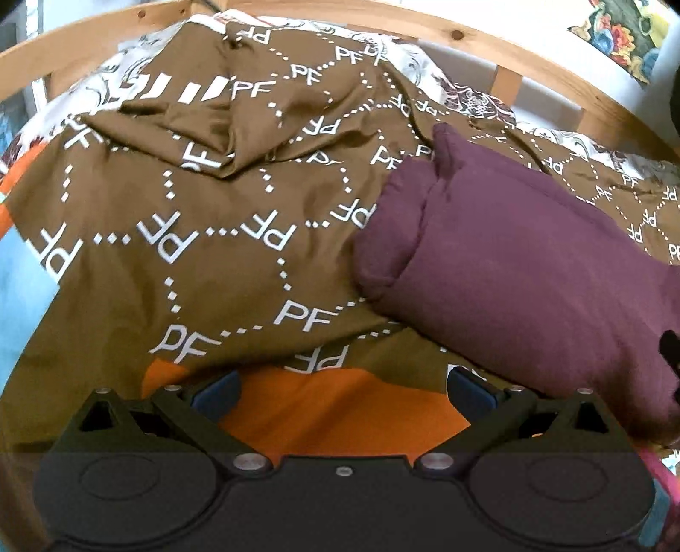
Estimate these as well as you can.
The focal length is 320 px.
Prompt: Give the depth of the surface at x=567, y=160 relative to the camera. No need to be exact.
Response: ~0.35 metres.

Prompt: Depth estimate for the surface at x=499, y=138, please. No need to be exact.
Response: ~0.37 metres.

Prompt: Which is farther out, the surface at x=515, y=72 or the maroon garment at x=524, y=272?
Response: The surface at x=515, y=72.

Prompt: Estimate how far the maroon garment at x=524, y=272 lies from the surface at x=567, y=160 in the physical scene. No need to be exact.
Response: ~0.29 metres.

